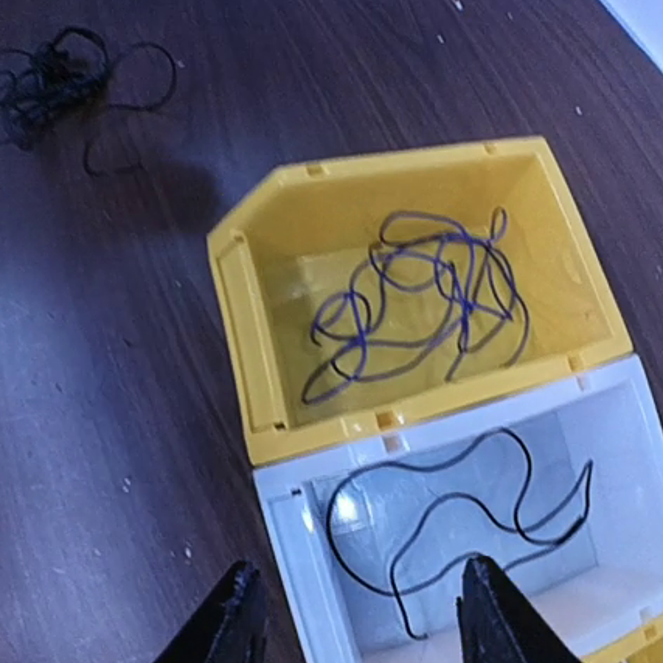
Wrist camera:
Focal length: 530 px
Which horizontal and vertical shift centers the end effector on the white bin at column 624, row 570? Reply in plain English.
Answer: Jog 138 millimeters right and 129 millimeters down.
Which horizontal and vertical shift centers the end effector on the yellow bin at column 288, row 246? Reply in plain English.
Answer: Jog 38 millimeters left and 4 millimeters up.
How far is it, along the gripper's heading, from the fingertips to the yellow bin at column 288, row 246? Reply in plain English.
Answer: 205 millimeters ahead.
